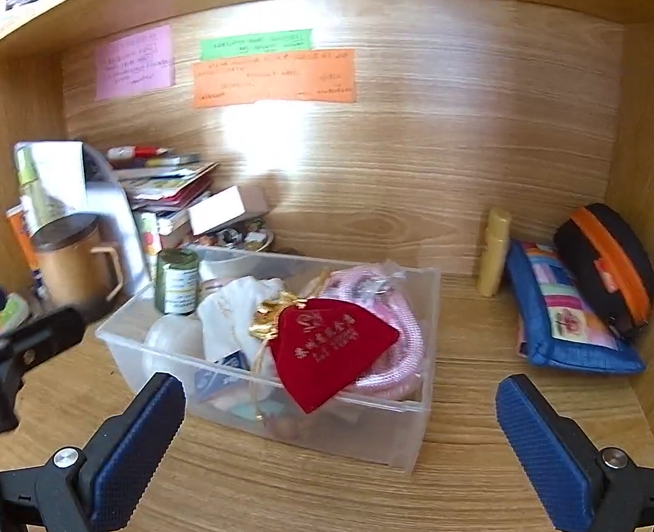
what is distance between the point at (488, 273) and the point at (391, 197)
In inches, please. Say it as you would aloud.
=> Six inches.
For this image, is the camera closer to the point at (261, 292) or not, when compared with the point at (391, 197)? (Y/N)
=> Y.
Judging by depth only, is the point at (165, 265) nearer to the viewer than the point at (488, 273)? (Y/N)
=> Y.
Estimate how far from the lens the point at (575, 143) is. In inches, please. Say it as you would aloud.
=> Fourteen inches.
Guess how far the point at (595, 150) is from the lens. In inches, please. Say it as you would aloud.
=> Thirteen inches.
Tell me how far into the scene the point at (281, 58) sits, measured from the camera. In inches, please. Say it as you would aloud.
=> Fifteen inches.
